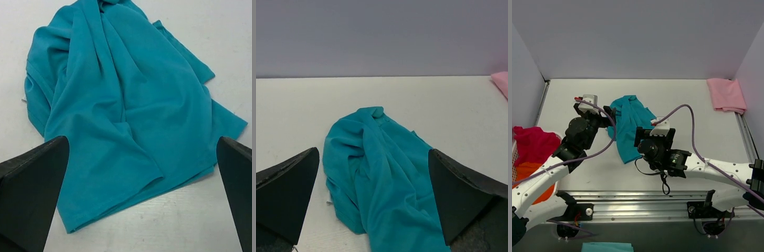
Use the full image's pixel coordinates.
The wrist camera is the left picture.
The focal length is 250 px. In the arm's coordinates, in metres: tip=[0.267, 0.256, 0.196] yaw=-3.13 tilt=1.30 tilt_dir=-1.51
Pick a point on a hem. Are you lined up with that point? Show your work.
Hem: pixel (120, 198)
Spot straight below the gripper: (163, 182)
Error right in the image: about -0.056 m
Error up in the image: about -0.019 m
Image right, in the arm's axes = (cos(yaw), sin(yaw)) = (cos(-3.13), sin(-3.13)) = (-1.000, -0.012)
Image up, in the arm's axes = (-sin(yaw), cos(yaw)) = (0.012, -1.000)
Move = error right * image right + error up * image up = -0.056 * (-1.000, -0.012) + (-0.019) * (0.012, -1.000) = (0.056, 0.020) m
New position = tip + move = (0.267, 0.256) + (0.056, 0.020) = (0.323, 0.276) m
Length of the move = sqrt(0.056^2 + 0.020^2) = 0.059 m
Lined up (within 0.02 m)? 0.059 >= 0.02, so no
